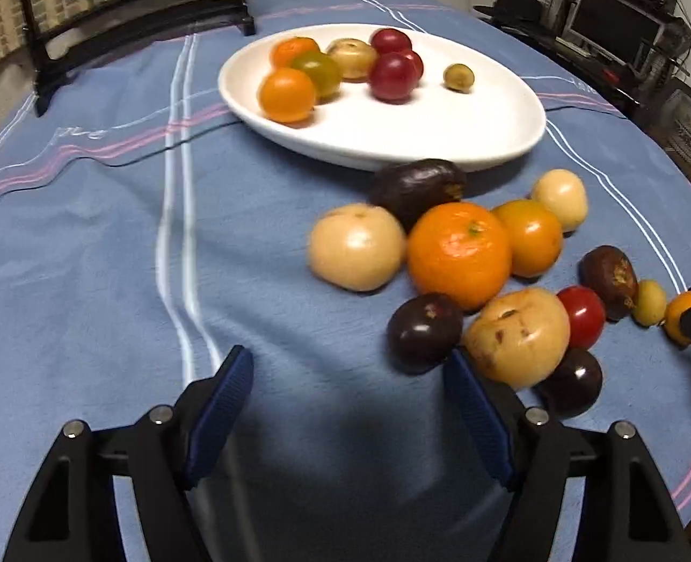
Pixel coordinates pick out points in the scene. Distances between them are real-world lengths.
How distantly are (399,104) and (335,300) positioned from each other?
0.577 feet

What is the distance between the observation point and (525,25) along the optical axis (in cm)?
78.8

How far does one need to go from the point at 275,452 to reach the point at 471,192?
0.170 m

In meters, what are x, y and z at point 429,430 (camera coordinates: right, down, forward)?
(0.031, 0.056, 0.112)

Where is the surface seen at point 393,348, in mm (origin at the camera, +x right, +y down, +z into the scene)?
(17, 24, 114)

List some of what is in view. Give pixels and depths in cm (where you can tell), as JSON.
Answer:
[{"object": "white oval plate", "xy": [402, 136], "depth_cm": 20.5}, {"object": "small orange fruit", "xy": [676, 326]}, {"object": "dark plum", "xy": [423, 332], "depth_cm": 11.0}, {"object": "big orange", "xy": [458, 255], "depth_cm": 11.8}, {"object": "monitor", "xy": [611, 23]}]

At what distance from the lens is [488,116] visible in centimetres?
23.0

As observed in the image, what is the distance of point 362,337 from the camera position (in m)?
0.132

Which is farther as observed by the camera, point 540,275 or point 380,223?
point 540,275

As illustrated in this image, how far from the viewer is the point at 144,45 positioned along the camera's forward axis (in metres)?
0.350

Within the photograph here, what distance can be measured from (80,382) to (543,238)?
0.222m

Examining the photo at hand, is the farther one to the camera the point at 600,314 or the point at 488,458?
the point at 600,314

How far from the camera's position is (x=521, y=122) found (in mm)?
206

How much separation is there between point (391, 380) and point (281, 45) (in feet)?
0.863

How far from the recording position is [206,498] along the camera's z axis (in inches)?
3.66

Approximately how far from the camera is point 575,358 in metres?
0.105

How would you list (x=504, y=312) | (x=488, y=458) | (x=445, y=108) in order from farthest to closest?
(x=445, y=108)
(x=504, y=312)
(x=488, y=458)

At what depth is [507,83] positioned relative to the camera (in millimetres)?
234
